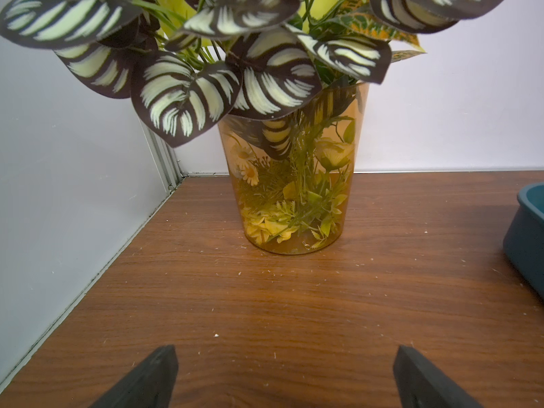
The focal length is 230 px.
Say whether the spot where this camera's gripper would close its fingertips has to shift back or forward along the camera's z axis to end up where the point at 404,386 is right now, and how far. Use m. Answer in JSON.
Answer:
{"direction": "back", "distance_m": 0.019}

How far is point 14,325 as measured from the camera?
23.7 centimetres

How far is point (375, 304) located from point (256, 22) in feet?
0.74

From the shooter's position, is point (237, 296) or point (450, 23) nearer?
point (450, 23)

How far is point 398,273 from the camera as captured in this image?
0.24 m

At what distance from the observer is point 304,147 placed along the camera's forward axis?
219 mm

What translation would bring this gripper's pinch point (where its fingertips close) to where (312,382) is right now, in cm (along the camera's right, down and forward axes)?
(2.8, 7.1, 7.4)

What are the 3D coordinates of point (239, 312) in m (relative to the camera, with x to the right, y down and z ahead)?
(-0.032, 0.102, 0.222)

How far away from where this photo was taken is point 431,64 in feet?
1.24

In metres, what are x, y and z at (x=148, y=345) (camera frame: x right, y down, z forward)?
(-0.111, 0.120, 0.203)

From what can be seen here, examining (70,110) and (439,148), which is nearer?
(70,110)

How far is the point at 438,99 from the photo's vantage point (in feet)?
1.31

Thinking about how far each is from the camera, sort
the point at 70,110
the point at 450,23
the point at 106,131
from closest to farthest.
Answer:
the point at 450,23, the point at 70,110, the point at 106,131

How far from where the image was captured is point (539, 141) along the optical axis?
407mm

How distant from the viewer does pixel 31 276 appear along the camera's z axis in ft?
0.85

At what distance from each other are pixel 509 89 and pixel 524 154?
129 millimetres

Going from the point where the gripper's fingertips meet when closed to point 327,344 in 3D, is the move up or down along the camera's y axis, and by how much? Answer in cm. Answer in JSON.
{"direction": "down", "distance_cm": 5.6}

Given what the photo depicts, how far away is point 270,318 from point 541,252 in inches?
10.05

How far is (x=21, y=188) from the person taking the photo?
0.26 meters

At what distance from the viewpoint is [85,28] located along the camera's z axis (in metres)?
0.09

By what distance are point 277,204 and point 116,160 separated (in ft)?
0.96

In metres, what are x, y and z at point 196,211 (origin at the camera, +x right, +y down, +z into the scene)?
(-0.125, 0.014, 0.388)

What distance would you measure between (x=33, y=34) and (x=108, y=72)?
1.69 inches

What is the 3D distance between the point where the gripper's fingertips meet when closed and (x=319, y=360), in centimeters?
11.3

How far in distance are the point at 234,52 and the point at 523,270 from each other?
31.9cm

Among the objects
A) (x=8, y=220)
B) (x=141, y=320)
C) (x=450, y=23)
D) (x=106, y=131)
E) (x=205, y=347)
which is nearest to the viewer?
(x=450, y=23)

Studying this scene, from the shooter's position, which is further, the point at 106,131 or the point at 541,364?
the point at 106,131
